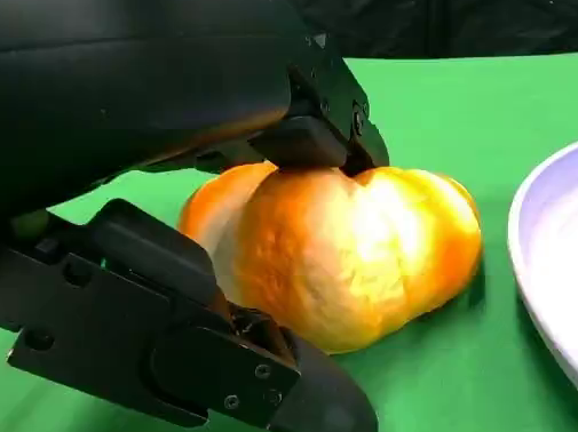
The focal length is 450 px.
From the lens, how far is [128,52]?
68 millimetres

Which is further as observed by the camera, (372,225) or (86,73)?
(372,225)

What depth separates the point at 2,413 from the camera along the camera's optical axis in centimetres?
14.0

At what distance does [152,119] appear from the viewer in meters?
0.070

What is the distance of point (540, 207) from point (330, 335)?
0.318ft

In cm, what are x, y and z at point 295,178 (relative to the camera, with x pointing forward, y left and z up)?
(12.7, -0.2, 1.0)

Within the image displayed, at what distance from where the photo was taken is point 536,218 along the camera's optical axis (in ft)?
0.522

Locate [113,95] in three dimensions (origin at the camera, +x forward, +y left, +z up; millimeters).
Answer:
(66, 25, 17)

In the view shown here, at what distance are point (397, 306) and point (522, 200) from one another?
64mm

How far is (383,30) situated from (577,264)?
699mm

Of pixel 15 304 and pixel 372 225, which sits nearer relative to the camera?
pixel 15 304

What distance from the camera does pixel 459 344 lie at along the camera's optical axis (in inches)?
5.33

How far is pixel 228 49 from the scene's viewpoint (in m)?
0.083

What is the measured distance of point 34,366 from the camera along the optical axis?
0.076 meters

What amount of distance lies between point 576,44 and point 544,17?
0.061 metres

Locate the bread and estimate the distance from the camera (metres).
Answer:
[343,249], 0.120 metres

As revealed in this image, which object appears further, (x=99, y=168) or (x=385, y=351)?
(x=385, y=351)

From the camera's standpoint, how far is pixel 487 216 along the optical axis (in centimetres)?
19.1
